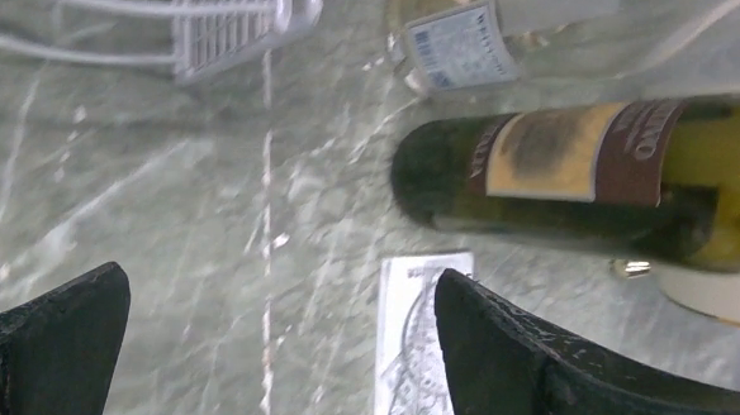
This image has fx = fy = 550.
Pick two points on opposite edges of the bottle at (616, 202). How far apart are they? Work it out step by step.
True span ≈ 6.6 cm
Edge pixels: (616, 104), (616, 256)
Span in pixels = 256 − 104 = 152 px
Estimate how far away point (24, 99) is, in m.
0.253
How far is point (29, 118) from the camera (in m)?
0.254
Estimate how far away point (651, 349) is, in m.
0.526
